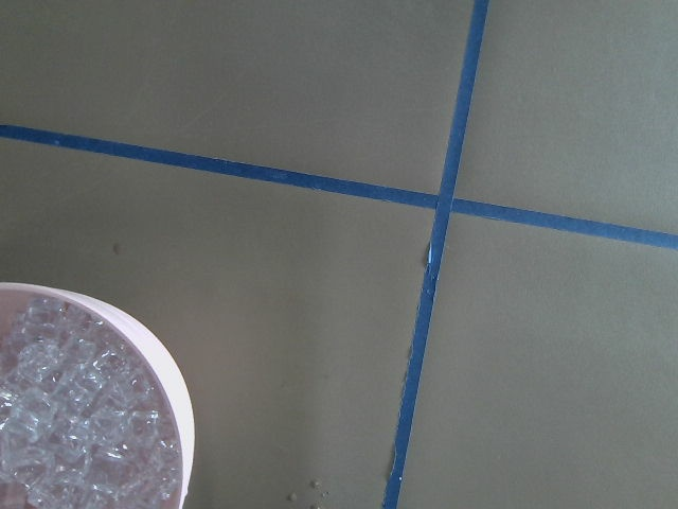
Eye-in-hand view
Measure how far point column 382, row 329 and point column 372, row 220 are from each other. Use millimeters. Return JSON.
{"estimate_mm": 80}
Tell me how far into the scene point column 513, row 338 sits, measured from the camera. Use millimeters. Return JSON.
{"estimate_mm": 355}
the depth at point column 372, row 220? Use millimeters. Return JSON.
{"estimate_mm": 357}
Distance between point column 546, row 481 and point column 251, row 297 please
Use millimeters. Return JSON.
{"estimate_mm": 254}
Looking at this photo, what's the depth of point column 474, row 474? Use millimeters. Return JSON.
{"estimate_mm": 359}
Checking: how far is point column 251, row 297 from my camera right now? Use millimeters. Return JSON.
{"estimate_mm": 363}
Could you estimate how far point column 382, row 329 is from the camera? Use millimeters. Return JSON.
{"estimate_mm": 359}
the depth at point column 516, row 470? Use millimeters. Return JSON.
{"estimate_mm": 357}
